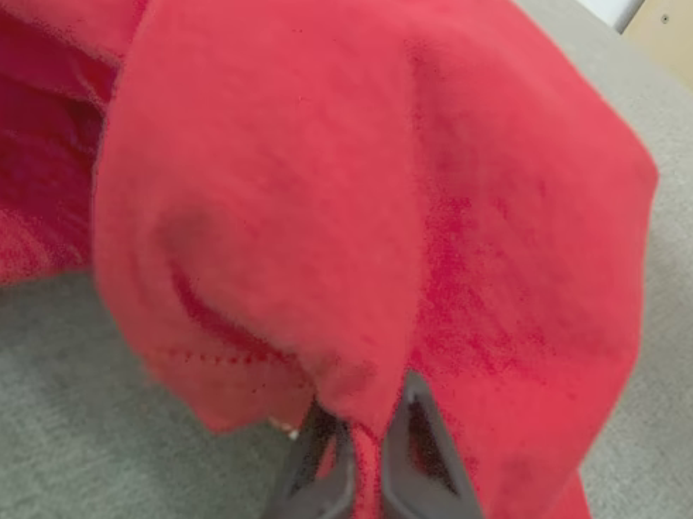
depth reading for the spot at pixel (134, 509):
10.4 centimetres.
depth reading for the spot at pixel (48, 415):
10.8 centimetres.
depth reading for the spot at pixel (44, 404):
10.9 centimetres.
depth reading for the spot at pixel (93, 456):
10.7 centimetres.
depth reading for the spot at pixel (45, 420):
10.7 centimetres.
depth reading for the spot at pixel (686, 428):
19.5 centimetres.
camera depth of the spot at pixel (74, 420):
10.9 centimetres.
